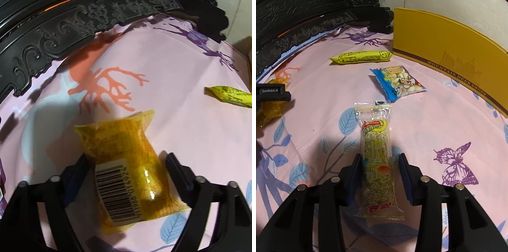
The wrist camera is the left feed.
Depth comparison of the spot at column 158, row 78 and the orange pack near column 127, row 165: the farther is the spot at column 158, row 78.
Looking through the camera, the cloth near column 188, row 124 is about 13.5 centimetres away.
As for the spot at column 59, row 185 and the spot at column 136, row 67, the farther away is the spot at column 136, row 67.
